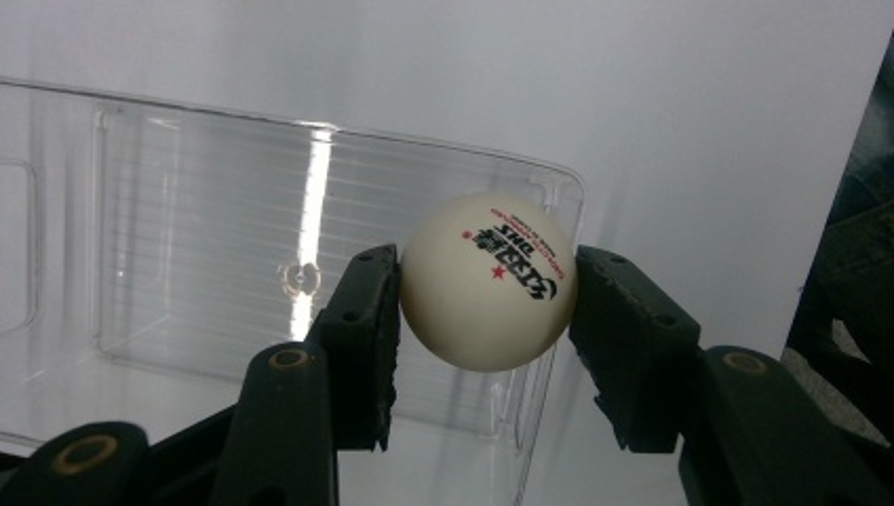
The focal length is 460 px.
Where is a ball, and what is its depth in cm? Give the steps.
Location: (488, 273)
Endpoints: (401, 282), (576, 282)
Size in pixels = 576 - 401 = 175 px
Real size ~ 3.4 cm
Depth = focal length * real size / size in pixels = 460 * 3.4 / 175 = 8.9 cm
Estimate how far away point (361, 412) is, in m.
0.072
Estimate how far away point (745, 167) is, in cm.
23.1
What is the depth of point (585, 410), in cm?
26.6
